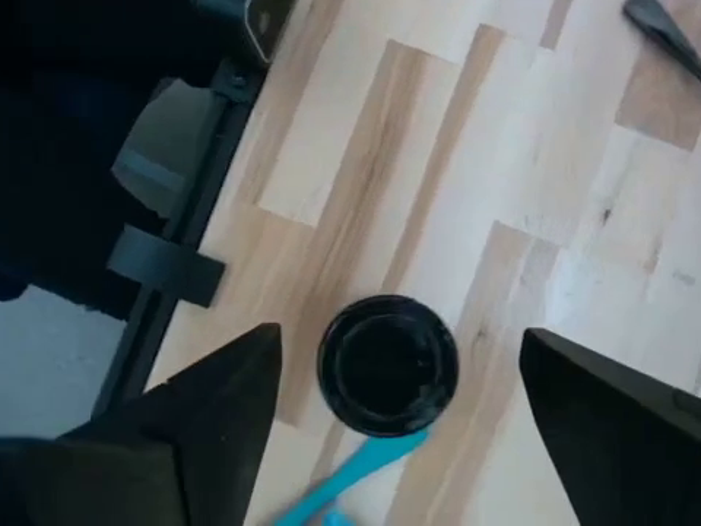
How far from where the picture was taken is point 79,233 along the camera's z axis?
1.487 feet

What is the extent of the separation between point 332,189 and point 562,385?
18.5 centimetres

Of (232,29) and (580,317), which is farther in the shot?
(580,317)

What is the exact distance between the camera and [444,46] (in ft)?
0.84

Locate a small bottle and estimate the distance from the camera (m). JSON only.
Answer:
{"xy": [389, 364], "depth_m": 0.146}

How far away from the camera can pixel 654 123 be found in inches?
10.00

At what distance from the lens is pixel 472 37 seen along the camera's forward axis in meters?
0.26

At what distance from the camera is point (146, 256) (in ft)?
0.80

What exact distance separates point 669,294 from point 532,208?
0.09 m

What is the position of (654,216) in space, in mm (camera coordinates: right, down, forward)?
(165, -25, 251)

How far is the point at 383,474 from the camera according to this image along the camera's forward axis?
0.803 feet

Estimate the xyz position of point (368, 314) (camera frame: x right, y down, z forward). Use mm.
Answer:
(6, 16, 147)

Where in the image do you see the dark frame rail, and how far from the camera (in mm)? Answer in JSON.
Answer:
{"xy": [194, 208], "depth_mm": 254}

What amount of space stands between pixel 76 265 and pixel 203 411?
45.9 cm

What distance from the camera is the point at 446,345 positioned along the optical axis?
14.7cm

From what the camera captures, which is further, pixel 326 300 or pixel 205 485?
pixel 326 300

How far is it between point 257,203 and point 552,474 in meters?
0.21

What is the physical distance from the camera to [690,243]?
250 mm

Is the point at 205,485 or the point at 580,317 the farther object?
the point at 580,317
